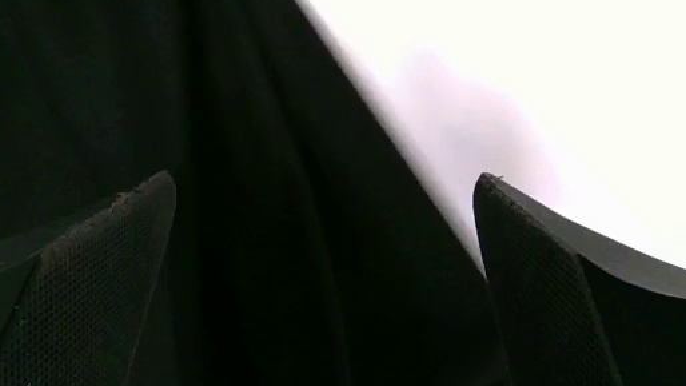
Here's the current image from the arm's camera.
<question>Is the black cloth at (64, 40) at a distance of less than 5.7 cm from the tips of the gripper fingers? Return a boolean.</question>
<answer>false</answer>
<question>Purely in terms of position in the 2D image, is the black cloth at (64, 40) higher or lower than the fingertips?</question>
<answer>higher</answer>
